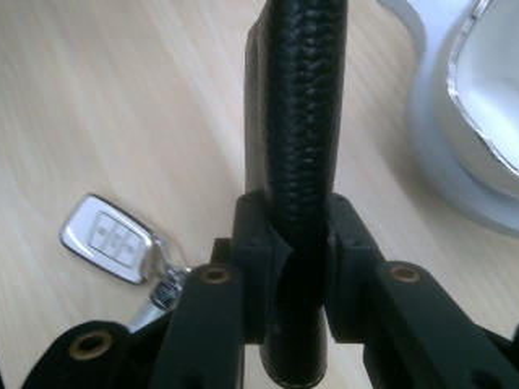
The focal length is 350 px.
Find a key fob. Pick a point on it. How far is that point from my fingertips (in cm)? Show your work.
Where the fingertips would meet: at (285, 215), depth ≈ 11.2 cm
Key fob: at (104, 235), depth ≈ 22.3 cm
Ahead = object depth − fingertip depth = 22.3 − 11.2 = 11.1 cm
Right of the fingertips ≈ -10.5 cm
Down from the fingertips ≈ 2.0 cm
Total distance = √(ahead² + right² + down²) = √(11.1² + (-10.5)² + 2.0²) = 15.4 cm
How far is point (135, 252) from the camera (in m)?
0.22
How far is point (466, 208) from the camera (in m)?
0.23
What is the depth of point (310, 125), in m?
0.08
